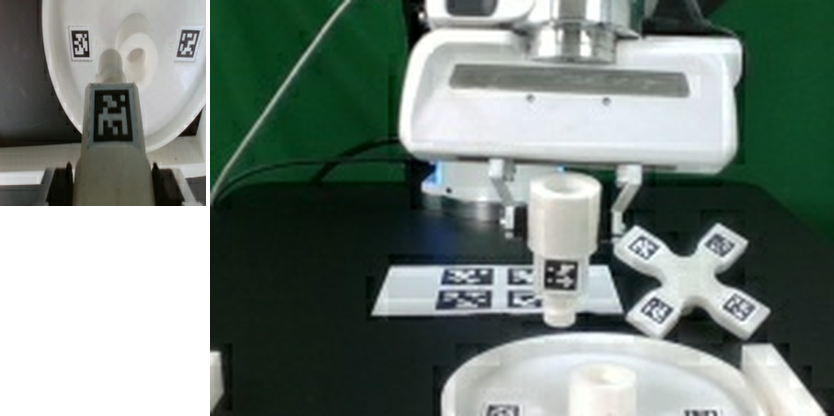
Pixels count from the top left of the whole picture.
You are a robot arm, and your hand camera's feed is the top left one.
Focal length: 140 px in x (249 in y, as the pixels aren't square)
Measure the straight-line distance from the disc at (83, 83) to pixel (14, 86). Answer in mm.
approx. 101 mm
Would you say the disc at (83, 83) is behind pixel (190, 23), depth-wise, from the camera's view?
yes
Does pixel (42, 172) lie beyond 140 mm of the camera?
yes
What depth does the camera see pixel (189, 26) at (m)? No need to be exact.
approx. 0.16 m
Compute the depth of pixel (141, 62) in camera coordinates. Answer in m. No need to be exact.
approx. 0.17 m
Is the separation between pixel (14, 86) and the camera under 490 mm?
yes
